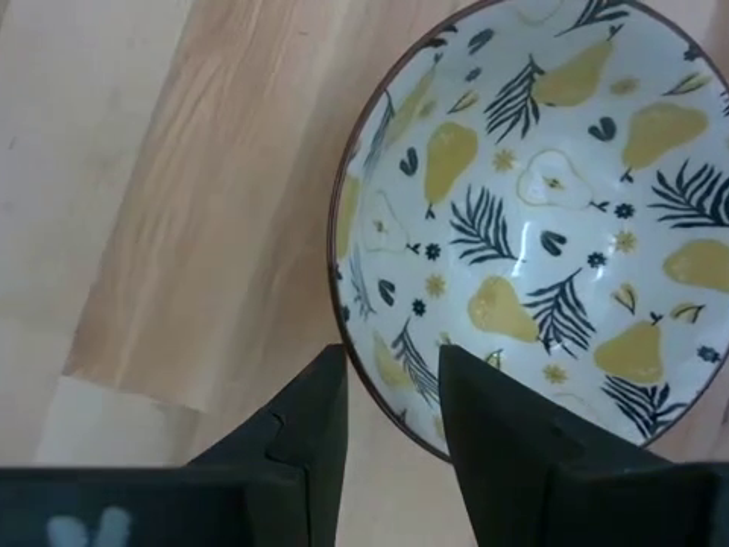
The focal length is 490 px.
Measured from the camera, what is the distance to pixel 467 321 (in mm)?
150

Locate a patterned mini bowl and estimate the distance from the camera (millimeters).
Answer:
[558, 228], 157 millimeters

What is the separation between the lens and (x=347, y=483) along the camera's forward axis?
16.9 cm

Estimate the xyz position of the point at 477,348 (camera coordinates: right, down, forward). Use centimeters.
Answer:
(3.3, 2.2, 14.7)

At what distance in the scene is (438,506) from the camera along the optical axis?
179mm

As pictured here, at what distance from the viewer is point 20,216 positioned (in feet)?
0.44

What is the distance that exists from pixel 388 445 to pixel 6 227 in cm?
13.5

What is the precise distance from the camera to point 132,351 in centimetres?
14.5

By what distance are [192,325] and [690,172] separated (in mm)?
151

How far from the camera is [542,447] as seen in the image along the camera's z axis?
64mm

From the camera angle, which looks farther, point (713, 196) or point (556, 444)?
point (713, 196)

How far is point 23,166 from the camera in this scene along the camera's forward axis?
133 mm

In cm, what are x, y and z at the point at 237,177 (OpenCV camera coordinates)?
(-3.9, -2.9, 14.9)

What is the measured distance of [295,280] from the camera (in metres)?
0.16

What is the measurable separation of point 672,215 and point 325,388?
0.393ft

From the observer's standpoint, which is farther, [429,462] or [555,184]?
[429,462]

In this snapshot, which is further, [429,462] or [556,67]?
[429,462]
